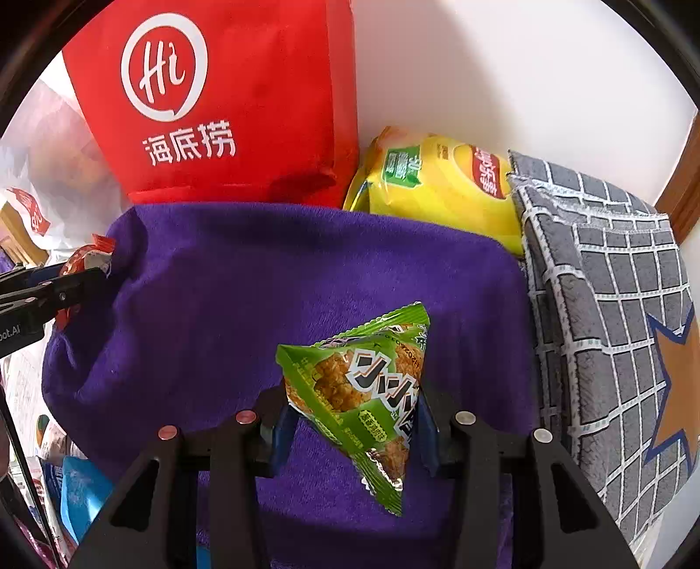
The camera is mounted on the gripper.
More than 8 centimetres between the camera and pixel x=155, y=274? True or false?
True.

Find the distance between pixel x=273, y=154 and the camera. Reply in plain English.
The distance between the lens and pixel x=273, y=154 is 14.5 centimetres.

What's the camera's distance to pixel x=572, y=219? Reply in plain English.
Pixel x=572, y=219 has a depth from the camera of 15.7 centimetres.

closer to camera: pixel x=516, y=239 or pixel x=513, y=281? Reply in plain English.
Between pixel x=513, y=281 and pixel x=516, y=239, the nearer to the camera turns out to be pixel x=513, y=281.

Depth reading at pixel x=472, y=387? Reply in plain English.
By my estimate, pixel x=472, y=387 is 13.1 centimetres from the camera.

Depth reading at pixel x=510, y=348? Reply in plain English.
The picture puts pixel x=510, y=348 at a depth of 12.3 centimetres.

